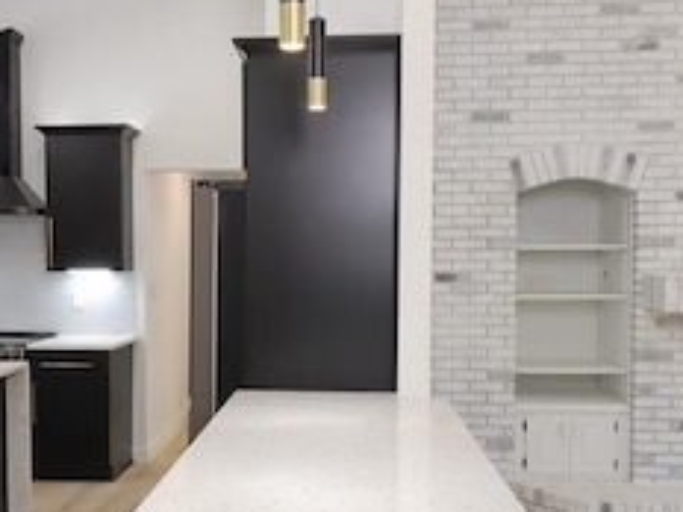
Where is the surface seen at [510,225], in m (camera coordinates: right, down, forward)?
(0.93, -0.16, 5.47)

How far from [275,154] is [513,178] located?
2232mm

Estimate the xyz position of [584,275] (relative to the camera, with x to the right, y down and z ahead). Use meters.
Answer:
(1.43, 0.13, 5.86)

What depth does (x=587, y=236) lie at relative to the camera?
19.3 feet

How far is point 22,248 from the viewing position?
644 cm

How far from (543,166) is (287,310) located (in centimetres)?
242

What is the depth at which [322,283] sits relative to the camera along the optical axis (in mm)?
3589

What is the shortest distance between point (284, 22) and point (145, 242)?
445cm

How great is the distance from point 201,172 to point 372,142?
10.7ft

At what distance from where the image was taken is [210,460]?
237cm

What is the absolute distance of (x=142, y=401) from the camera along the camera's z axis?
6501 mm

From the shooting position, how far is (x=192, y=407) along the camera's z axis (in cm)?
791

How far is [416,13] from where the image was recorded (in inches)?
135

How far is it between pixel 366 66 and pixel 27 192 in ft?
10.7

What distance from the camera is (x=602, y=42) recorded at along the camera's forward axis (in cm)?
553

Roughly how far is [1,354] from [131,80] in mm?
2083

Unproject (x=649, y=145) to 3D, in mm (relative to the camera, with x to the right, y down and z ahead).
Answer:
(1690, -603, 5523)

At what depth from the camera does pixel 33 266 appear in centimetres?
644
